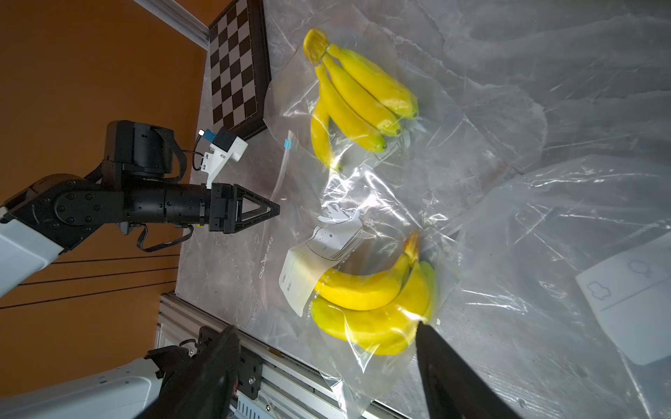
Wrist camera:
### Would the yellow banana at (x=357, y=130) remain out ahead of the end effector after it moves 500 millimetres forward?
no

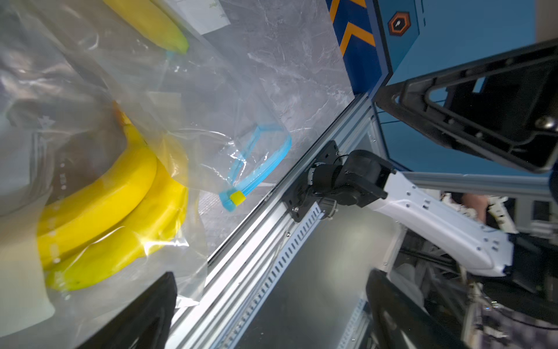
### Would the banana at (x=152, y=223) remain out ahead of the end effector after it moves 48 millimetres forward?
yes

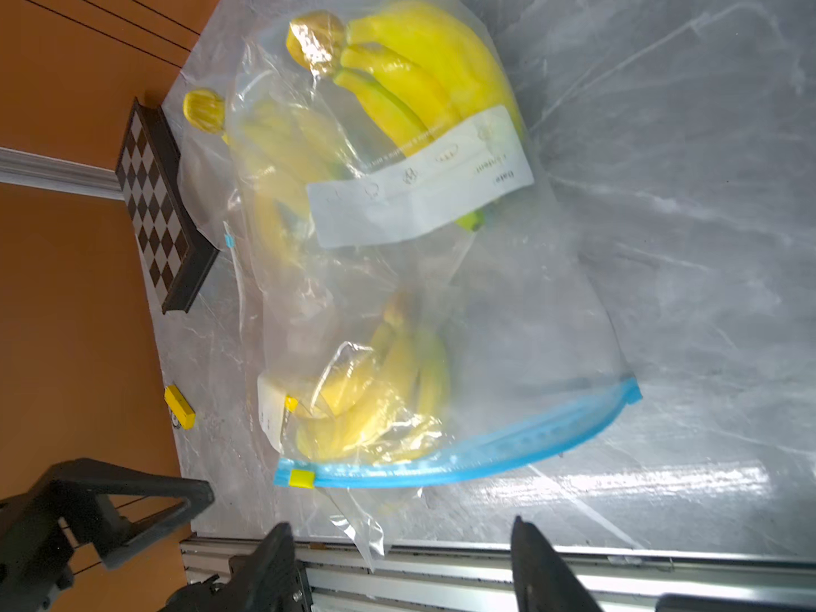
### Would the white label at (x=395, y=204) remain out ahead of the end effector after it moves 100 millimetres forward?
yes

